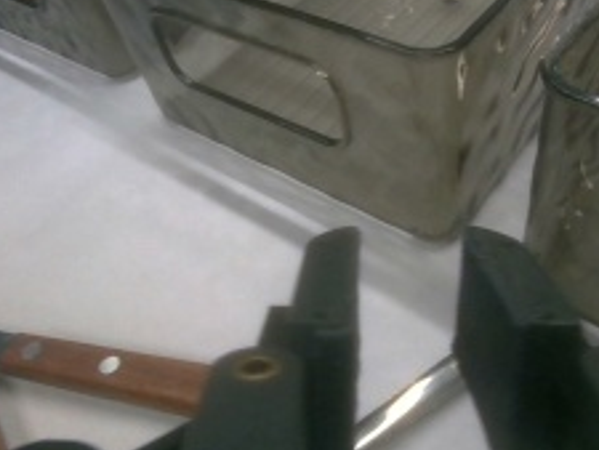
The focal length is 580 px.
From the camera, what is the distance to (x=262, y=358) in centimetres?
7.2

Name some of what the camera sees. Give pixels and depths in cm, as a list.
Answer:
- thin handle (408, 403): 15.9 cm

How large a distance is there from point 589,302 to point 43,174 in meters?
0.22

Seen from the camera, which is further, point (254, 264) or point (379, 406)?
point (254, 264)

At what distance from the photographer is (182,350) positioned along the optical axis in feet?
0.61

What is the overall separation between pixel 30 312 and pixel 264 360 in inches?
6.51

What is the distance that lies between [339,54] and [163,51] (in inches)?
3.59

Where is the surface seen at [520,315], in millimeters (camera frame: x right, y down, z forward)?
(28, 12, 72)

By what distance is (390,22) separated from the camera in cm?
27.6

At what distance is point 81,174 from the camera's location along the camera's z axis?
0.25 m

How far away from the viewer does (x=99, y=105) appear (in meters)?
0.28

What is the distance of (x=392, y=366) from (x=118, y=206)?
12.8 cm

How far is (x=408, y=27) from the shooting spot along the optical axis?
0.27 meters

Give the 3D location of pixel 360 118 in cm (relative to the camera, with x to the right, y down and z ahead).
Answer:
(1.8, -3.0, 16.3)

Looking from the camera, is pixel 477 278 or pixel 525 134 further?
pixel 525 134

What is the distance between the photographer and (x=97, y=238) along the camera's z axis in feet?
0.74

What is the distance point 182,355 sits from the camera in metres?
0.19

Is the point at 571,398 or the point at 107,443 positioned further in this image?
the point at 107,443
